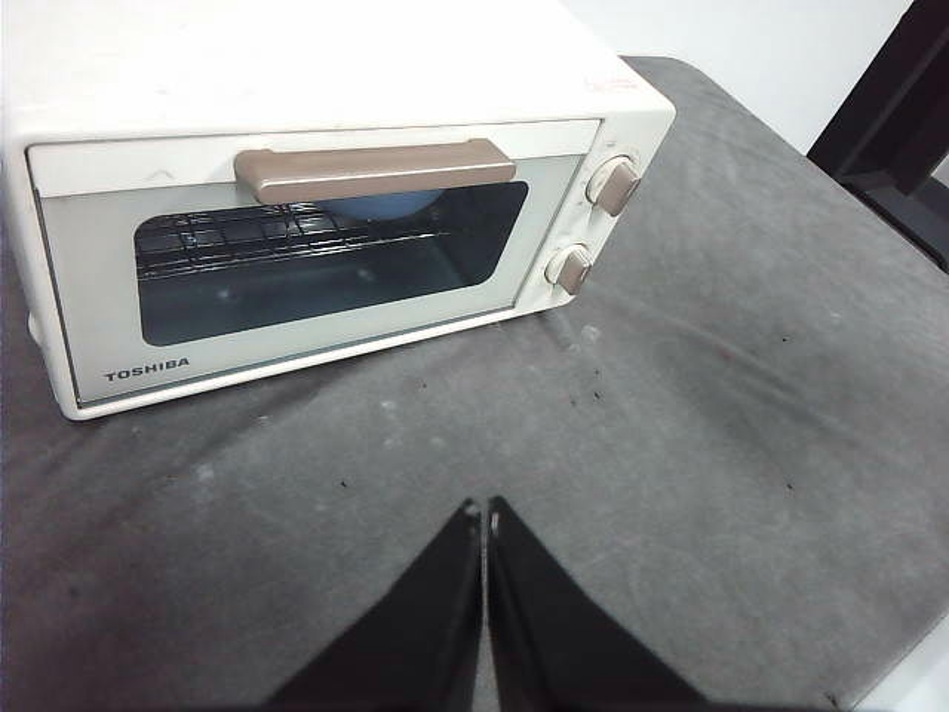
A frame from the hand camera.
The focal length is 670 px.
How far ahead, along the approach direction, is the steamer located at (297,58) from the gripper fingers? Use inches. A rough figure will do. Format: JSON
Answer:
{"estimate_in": 10}
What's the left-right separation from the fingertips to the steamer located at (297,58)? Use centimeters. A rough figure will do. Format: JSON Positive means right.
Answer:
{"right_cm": -9}
